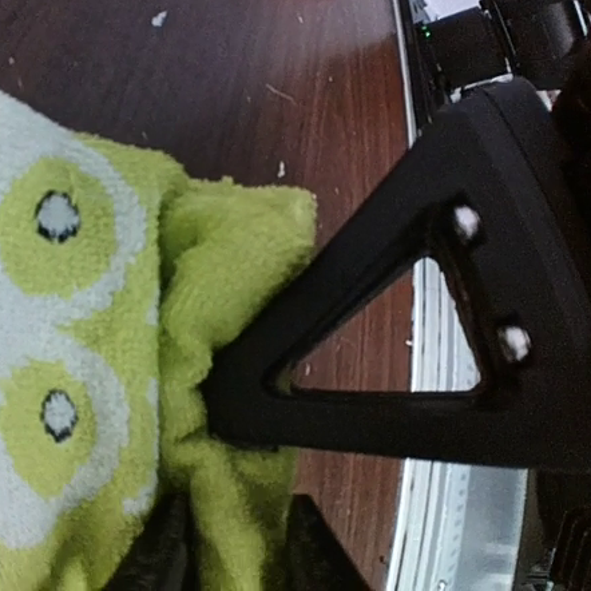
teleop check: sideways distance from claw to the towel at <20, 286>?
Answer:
left: 1.4in
